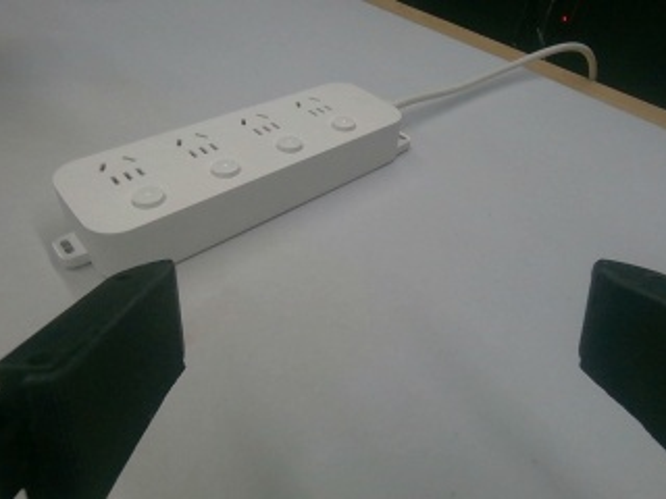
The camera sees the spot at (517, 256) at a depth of 25.5cm.
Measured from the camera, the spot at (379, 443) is 17.1cm away.
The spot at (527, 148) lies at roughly 34.3cm from the camera.
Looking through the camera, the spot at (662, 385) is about 7.4cm away.
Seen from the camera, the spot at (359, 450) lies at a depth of 16.8cm.
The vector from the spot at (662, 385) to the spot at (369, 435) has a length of 11.7cm.
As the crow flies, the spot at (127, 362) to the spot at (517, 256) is 23.0cm.
